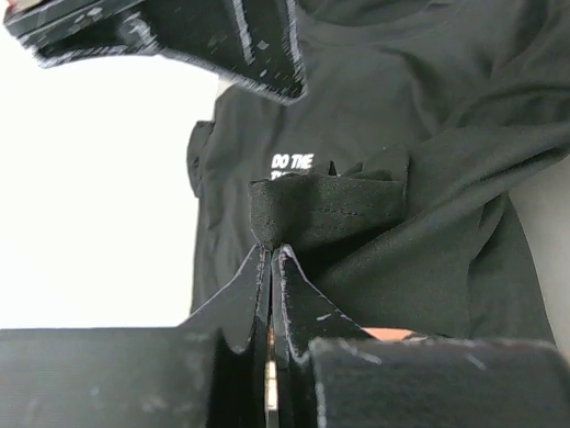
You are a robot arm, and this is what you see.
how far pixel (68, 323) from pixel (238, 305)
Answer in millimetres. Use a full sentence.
The direct distance between pixel (68, 323) and pixel (238, 305) works out to 457 millimetres.

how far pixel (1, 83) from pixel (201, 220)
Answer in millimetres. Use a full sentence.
The direct distance between pixel (1, 83) and pixel (201, 220) works out to 250 millimetres.

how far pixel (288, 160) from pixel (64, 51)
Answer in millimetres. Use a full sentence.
The direct distance between pixel (288, 160) and pixel (64, 51) works out to 282 millimetres.

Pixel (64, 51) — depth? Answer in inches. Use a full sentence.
The distance between the lens and pixel (64, 51) is 5.4 inches.

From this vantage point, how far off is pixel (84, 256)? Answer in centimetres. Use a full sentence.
Pixel (84, 256) sits 47.4 centimetres from the camera.

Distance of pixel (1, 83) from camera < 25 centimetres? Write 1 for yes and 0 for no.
0

